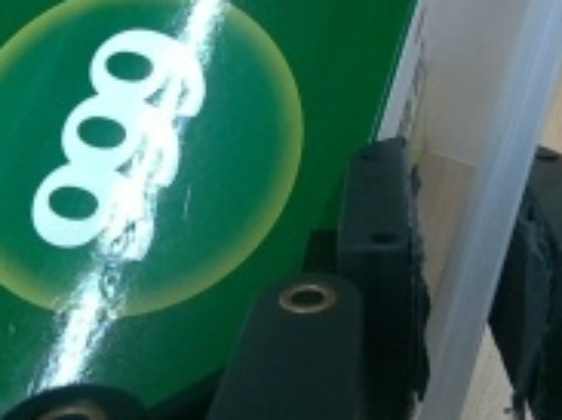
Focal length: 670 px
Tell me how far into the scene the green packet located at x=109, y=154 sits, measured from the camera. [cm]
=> I'd estimate 11.2 centimetres.
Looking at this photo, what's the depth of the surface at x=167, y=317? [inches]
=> The camera is 4.0 inches from the surface at x=167, y=317.
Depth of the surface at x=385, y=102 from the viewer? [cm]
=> The depth is 9.6 centimetres.
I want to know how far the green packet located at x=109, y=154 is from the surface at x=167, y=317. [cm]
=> Around 2.8 centimetres.
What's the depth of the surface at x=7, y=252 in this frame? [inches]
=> Roughly 4.4 inches.
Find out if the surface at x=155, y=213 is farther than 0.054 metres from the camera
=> Yes
